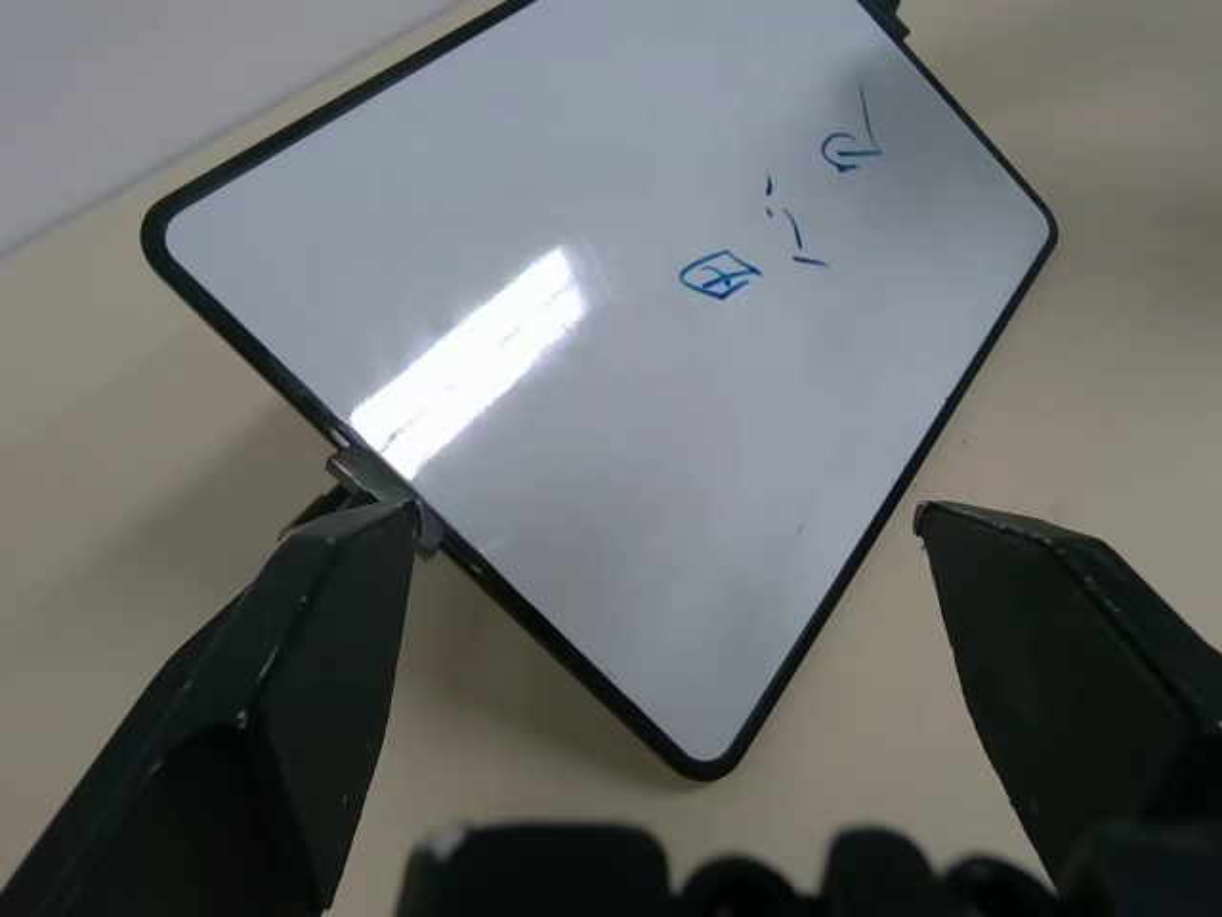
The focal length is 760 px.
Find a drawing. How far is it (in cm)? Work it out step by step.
Position in the image: (718, 276)
Opposite edges: (708, 256), (733, 295)
Apparent size = √((733 − 708)² + (295 − 256)²) = 46 px
True size ≈ 1.4 cm
Depth = focal length × true size / apparent size = 760 × 1.4 / 46 = 23.1 cm
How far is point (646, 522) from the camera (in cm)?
20.6
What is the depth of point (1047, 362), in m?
0.278
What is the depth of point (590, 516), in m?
0.200
